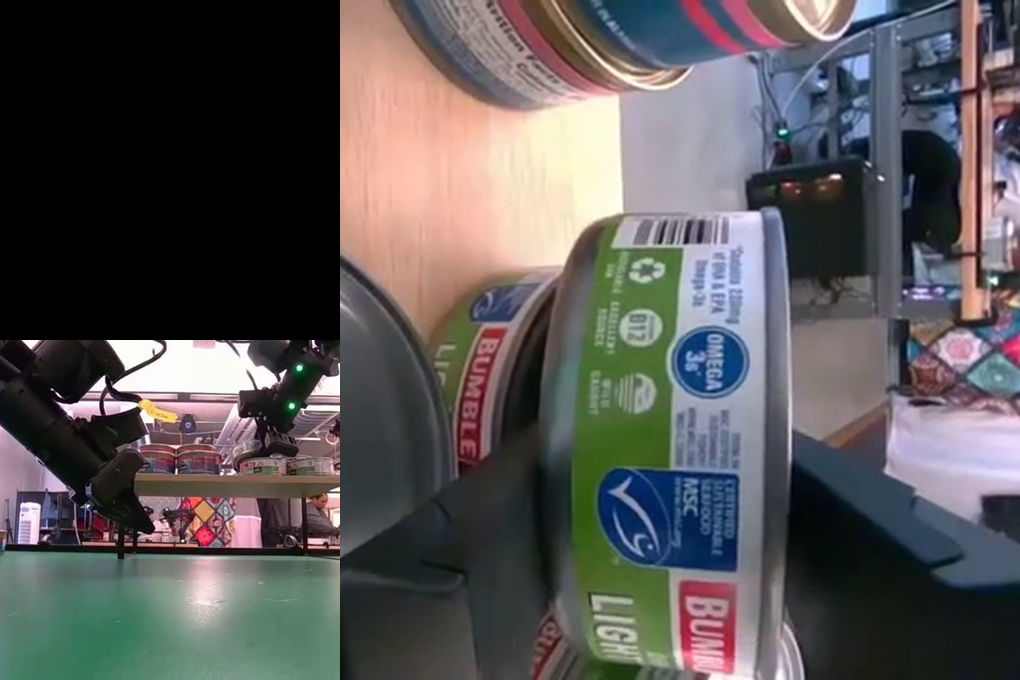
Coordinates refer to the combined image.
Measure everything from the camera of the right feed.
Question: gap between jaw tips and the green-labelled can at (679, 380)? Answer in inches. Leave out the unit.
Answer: 1.2

